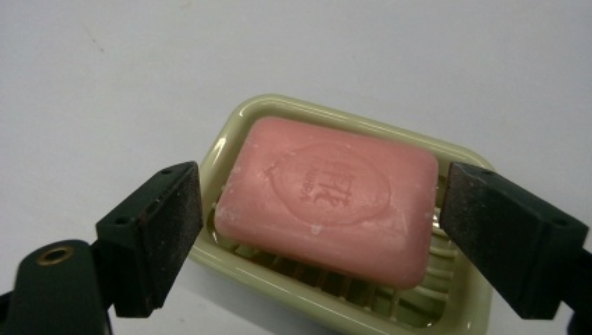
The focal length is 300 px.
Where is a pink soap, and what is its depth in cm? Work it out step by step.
Position in the image: (327, 198)
Endpoints: (233, 172), (430, 223)
Size in pixels = √((430 - 233)² + (223 - 172)²) = 203 px
True size ≈ 7.5 cm
Depth = focal length · true size / size in pixels = 300 · 7.5 / 203 = 11.1 cm
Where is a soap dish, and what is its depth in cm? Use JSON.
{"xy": [358, 306], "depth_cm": 10.7}
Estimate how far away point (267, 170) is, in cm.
11.7
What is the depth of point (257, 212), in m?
0.110
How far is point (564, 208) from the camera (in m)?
0.145
